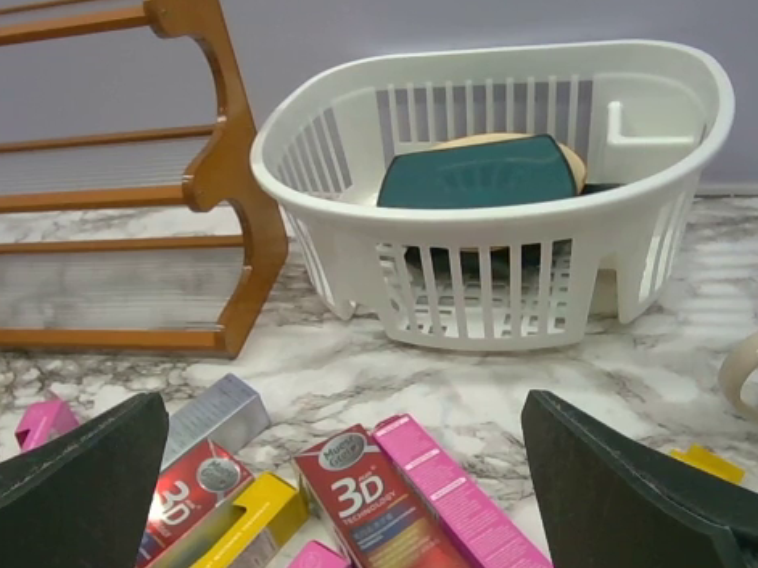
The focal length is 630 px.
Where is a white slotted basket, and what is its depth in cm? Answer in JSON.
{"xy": [485, 279], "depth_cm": 47.3}
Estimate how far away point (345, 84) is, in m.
0.70
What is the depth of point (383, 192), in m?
0.64
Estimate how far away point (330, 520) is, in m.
0.41
